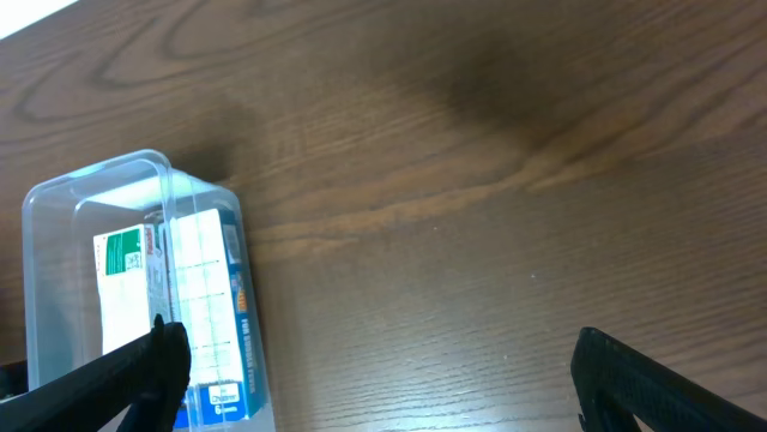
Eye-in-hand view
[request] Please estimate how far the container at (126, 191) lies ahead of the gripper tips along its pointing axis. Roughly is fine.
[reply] 20 centimetres.
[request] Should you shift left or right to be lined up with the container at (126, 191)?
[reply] Left.
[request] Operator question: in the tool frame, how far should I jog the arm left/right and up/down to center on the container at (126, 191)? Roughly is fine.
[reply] 19 centimetres left / 3 centimetres down.
